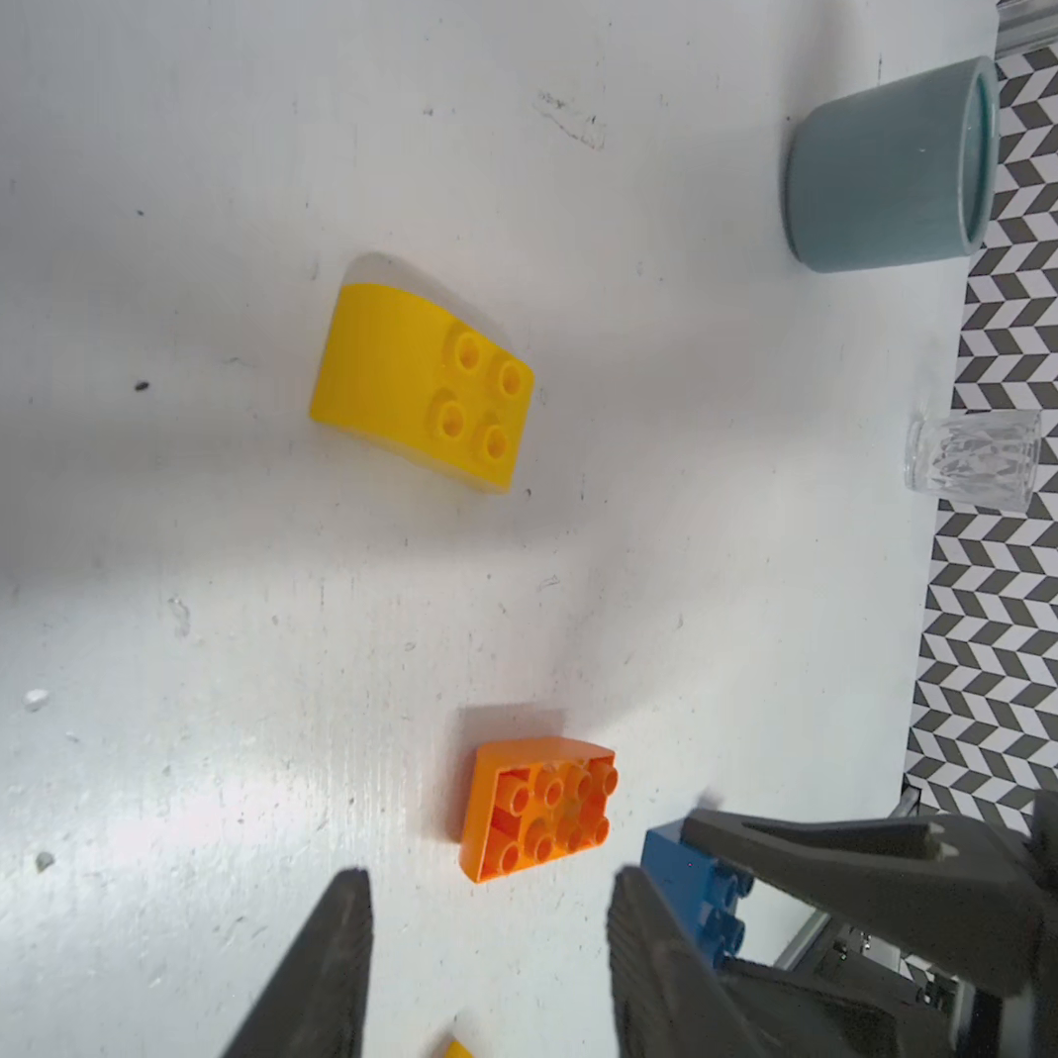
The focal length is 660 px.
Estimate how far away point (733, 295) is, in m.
0.315
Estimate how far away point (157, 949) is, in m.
0.149
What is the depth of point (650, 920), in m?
0.079
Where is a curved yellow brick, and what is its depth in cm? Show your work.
Location: (420, 372)
Opposite edges: (401, 449), (454, 316)
Apparent size = sqrt((454 - 401)^2 + (449 - 316)^2) = 143 px
Real size ≈ 3.5 cm
Distance = focal length * real size / apparent size = 660 * 3.5 / 143 = 16.2 cm
